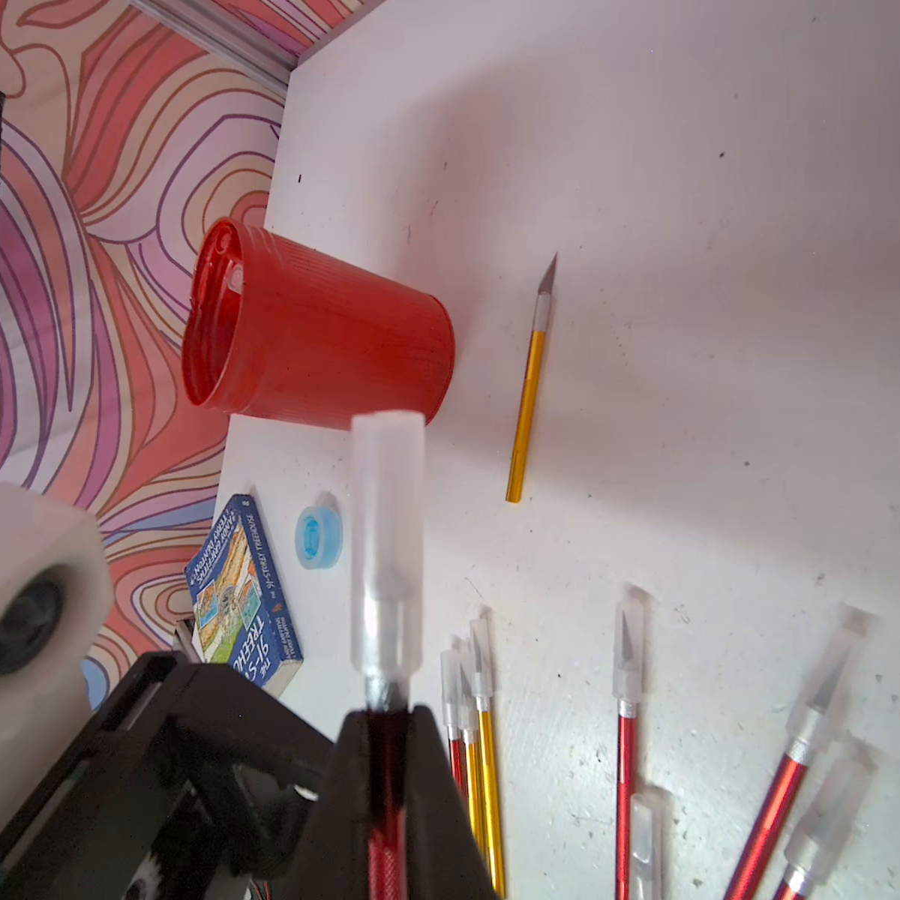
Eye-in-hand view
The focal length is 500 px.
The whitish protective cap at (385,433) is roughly 1.3 cm across.
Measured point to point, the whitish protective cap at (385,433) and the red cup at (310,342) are 20.4 cm apart.
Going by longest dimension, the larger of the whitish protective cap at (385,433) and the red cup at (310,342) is the red cup.
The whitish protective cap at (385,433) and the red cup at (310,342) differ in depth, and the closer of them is the whitish protective cap.
